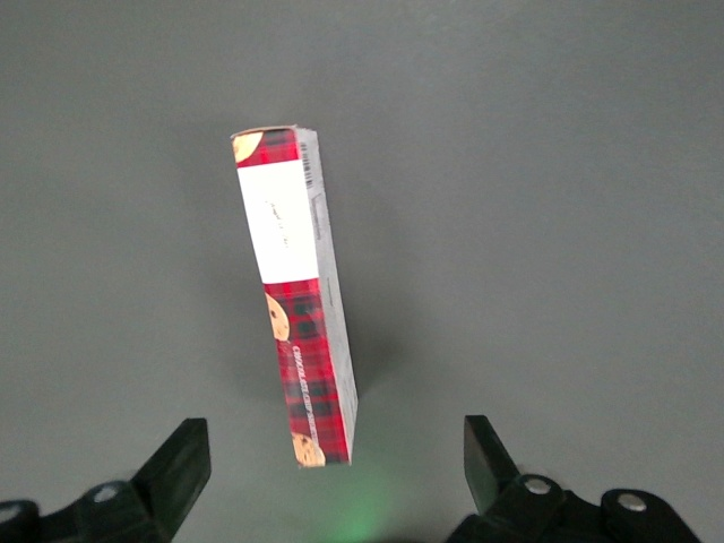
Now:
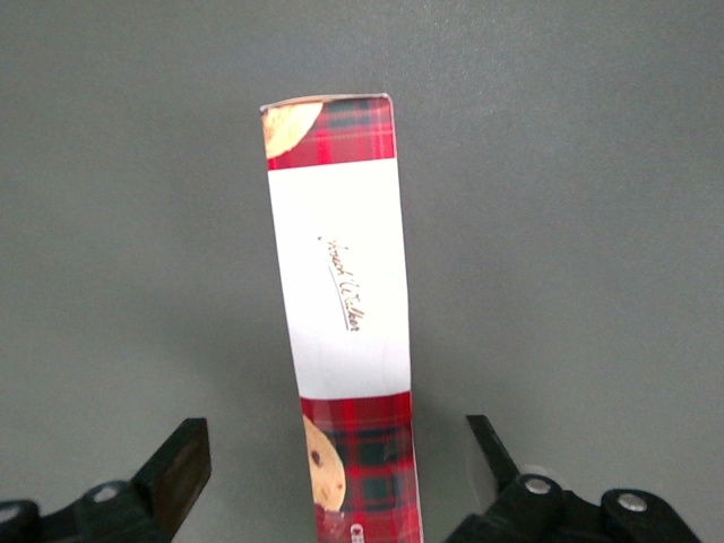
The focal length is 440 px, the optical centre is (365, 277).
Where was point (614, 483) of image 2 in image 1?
[462, 338]
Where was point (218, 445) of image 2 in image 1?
[224, 327]
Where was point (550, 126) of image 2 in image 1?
[404, 122]
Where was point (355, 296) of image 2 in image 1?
[285, 230]
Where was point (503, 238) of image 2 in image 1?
[383, 192]
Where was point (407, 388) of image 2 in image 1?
[316, 278]
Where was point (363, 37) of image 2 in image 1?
[288, 73]
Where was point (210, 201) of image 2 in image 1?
[205, 178]
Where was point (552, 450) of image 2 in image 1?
[424, 320]
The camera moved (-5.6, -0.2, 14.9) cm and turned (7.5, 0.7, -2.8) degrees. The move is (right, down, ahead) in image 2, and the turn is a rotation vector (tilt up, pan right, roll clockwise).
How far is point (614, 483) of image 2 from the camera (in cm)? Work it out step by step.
In image 1: (462, 338)
Lens distortion: small
Corrected for the turn = (462, 338) rotated by (-7.5, -0.7, 2.8) degrees = (454, 403)
Shift in x = 454 - 614 = -160 px
Pixels from centre = 454 - 365 = 89 px
Depth = (focal length · move right - pixels from centre · move ahead) / shift = (440 · (-5.6) - 89 · 14.9) / (-160) = (-2464 - 1326.1) / (-160) = -3790.1 / (-160) = 23.7 cm
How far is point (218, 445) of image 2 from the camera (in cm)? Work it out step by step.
In image 1: (224, 327)
Lens distortion: small
Corrected for the turn = (224, 327) rotated by (-7.5, -0.7, 2.8) degrees = (211, 380)
Shift in y = 380 - 445 = -65 px
Pixels from centre = 380 - 277 = 103 px
Depth = (focal length · move down - pixels from centre · move ahead) / shift = (440 · (-0.2) - 103 · 14.9) / (-65) = (-88 - 1534.7) / (-65) = -1622.7 / (-65) = 25.0 cm
